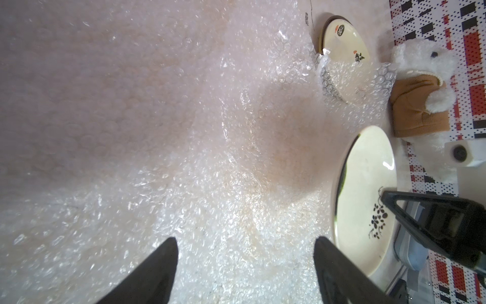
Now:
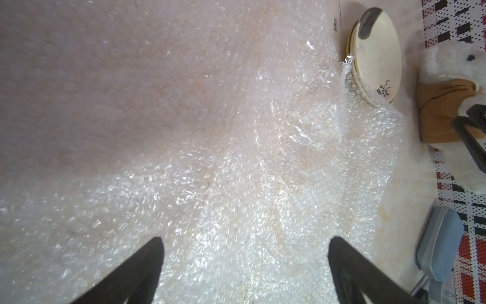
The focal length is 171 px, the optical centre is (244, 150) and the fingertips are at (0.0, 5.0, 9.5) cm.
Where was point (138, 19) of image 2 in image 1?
out of view
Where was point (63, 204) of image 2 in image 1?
out of view
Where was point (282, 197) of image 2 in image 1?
[255, 196]
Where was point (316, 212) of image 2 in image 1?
[293, 211]
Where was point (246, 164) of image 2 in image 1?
[212, 160]
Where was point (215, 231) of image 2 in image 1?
[176, 236]
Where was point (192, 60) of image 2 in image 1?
[145, 47]
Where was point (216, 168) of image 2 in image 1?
[176, 166]
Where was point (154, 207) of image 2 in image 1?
[99, 214]
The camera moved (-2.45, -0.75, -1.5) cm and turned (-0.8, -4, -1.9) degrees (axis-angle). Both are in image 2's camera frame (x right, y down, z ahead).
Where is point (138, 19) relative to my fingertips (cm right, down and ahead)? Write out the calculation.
In image 1: out of view, so can't triangulate
Depth ≈ 16.3 cm
Right of the camera ≈ -10.2 cm
Down from the camera ≈ -11.8 cm
From the fingertips = (right, down, depth) − fingertips = (-10.2, -11.8, 16.3) − (0.0, 5.0, 9.5) = (-10.2, -16.8, 6.8) cm
Between the fingers? no
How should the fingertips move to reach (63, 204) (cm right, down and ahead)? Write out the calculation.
In image 1: out of view, so can't triangulate
Depth ≈ 13.6 cm
Right of the camera ≈ -14.6 cm
Down from the camera ≈ 4.0 cm
From the fingertips = (right, down, depth) − fingertips = (-14.6, 4.0, 13.6) − (0.0, 5.0, 9.5) = (-14.6, -1.0, 4.1) cm
Between the fingers? no
